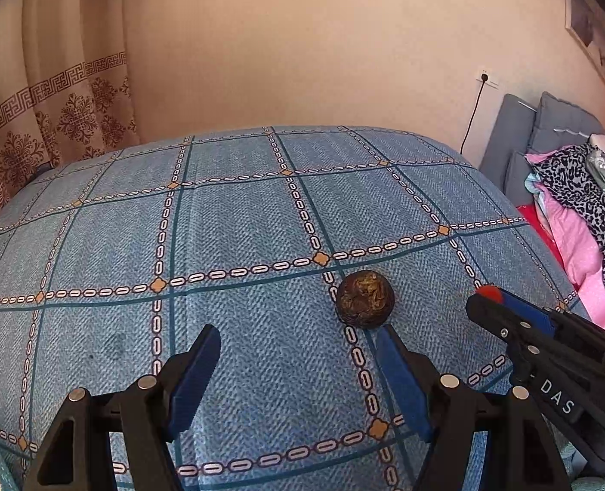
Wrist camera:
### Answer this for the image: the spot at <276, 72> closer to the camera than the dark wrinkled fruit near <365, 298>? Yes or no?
no

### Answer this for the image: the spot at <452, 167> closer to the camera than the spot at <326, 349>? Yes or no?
no

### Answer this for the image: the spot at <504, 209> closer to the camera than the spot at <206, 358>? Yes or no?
no

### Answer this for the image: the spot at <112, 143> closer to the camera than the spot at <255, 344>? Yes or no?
no

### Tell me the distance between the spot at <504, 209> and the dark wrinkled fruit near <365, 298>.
27.9 cm

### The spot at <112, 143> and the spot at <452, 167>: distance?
104.3 cm

